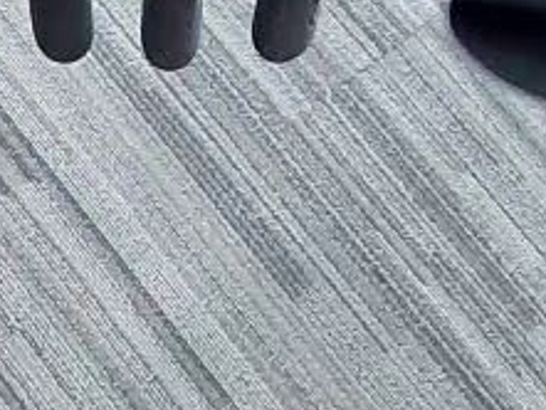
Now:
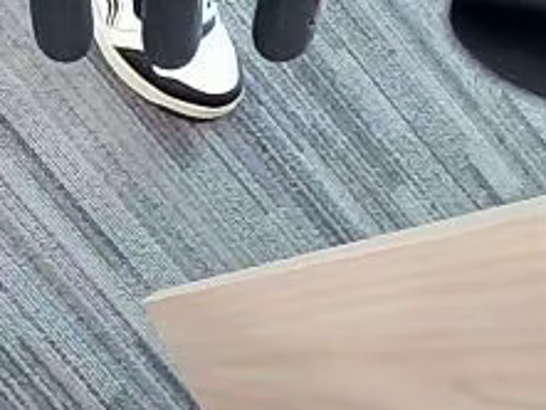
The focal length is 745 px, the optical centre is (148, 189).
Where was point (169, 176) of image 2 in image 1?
[277, 305]
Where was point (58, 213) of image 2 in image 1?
[156, 343]
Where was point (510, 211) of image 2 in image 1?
out of view
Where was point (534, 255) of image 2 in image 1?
out of view
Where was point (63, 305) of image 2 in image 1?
out of view
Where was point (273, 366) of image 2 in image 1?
out of view
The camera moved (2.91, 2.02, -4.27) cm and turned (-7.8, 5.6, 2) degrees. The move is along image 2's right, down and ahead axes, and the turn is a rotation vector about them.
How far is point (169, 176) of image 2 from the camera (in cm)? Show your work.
Match in image 1: (277, 305)
Lens distortion: small
Without the rotation = (277, 305) rotated by (7.8, -5.6, -2) degrees = (204, 199)
Parallax in x = 204 - 169 = 35 px
Pixels from centre = 204 - 148 = 56 px
Depth = (focal length * move right - pixels from centre * move ahead) / parallax = (745 * 2.91 - 56 * (-4.27)) / 35 = (2167.95 - (-239.12)) / 35 = 2407.07 / 35 = 68.8 cm
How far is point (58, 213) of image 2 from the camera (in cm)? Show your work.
Match in image 1: (156, 343)
Lens distortion: small
Without the rotation = (156, 343) rotated by (7.8, -5.6, -2) degrees = (87, 241)
Parallax in x = 87 - 58 = 29 px
Pixels from centre = 87 - 148 = -61 px
Depth = (focal length * move right - pixels from centre * move ahead) / parallax = (745 * 2.91 - (-61) * (-4.27)) / 29 = (2167.95 - 260.47) / 29 = 1907.48 / 29 = 65.8 cm
